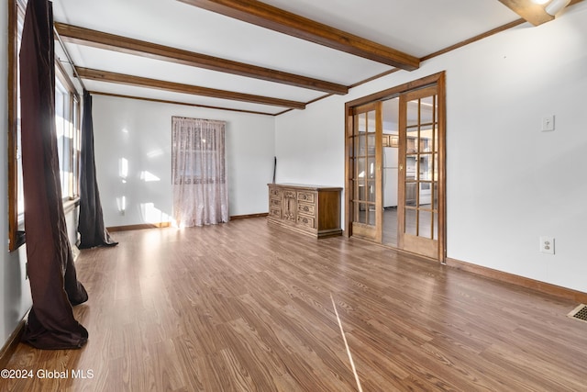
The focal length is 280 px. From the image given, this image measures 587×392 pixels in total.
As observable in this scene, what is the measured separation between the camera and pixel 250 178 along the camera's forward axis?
267 inches

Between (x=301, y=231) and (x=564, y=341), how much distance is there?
3.59 metres

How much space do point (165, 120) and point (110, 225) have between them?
224cm

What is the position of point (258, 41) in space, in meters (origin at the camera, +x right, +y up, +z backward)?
(-0.39, 1.68, -3.10)

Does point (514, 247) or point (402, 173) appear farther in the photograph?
point (402, 173)

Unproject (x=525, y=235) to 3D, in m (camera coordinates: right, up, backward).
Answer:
(2.19, -0.37, -2.69)

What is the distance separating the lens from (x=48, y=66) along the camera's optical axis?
190cm

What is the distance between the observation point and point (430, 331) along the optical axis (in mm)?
1925

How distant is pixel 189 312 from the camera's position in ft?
7.16

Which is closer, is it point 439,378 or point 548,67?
point 439,378

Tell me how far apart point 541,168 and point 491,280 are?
116 centimetres

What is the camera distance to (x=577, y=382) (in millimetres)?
1459

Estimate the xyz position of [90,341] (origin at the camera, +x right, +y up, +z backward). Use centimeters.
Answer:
(-129, -93, -180)

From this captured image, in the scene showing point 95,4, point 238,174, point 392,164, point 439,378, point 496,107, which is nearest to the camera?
point 439,378

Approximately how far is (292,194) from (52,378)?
4175 millimetres

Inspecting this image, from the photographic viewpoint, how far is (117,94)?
202 inches

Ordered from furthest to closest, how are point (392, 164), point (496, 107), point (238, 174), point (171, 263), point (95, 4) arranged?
point (392, 164)
point (238, 174)
point (171, 263)
point (496, 107)
point (95, 4)

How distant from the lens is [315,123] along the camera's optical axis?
561 centimetres

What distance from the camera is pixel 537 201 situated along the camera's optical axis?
8.55 ft

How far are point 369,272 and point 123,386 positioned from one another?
2.37 m

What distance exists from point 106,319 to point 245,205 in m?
4.70

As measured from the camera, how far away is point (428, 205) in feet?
12.1

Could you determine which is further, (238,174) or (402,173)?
(238,174)
